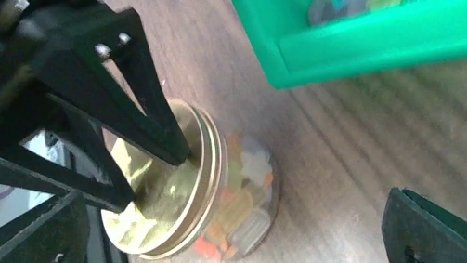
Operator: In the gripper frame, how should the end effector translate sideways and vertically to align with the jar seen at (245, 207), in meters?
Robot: It's 0.006 meters to the right and 0.079 meters down.
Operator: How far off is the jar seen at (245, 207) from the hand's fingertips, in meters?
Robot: The jar seen at (245, 207) is 0.115 meters away.
